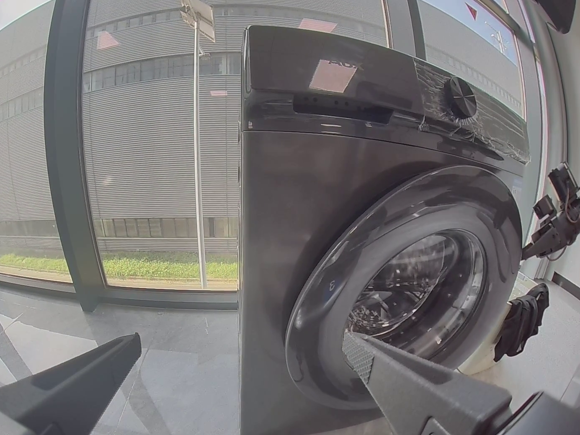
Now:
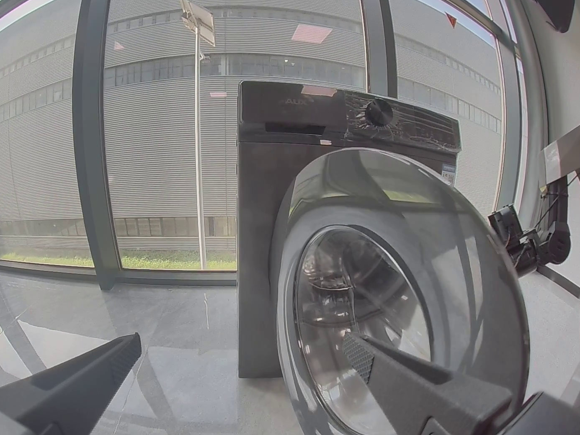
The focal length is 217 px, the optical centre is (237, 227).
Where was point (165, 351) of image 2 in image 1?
[152, 395]
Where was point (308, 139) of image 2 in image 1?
[365, 129]
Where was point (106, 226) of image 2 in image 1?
[86, 238]
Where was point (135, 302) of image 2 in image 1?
[120, 327]
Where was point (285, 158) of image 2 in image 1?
[328, 160]
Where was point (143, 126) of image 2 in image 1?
[127, 120]
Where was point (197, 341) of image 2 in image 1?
[190, 383]
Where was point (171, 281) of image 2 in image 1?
[163, 302]
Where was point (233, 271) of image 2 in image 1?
[234, 290]
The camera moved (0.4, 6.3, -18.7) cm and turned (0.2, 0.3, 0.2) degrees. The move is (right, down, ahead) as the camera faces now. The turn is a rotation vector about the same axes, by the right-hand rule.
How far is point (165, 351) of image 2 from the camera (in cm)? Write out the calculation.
In image 1: (152, 395)
Lens distortion: too large to triangulate
Depth by eye ≈ 74.5 cm
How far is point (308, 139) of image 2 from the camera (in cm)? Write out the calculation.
In image 1: (365, 129)
Lens distortion: too large to triangulate
Depth by eye ≈ 39.7 cm
